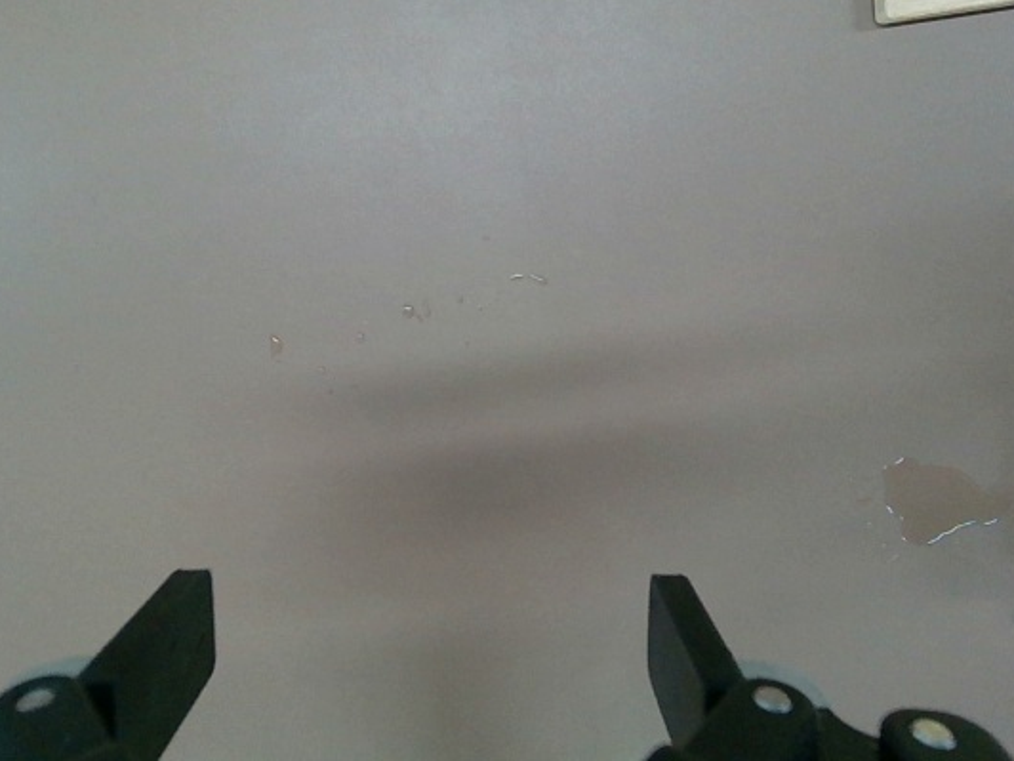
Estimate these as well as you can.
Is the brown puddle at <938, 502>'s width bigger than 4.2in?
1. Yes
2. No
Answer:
2
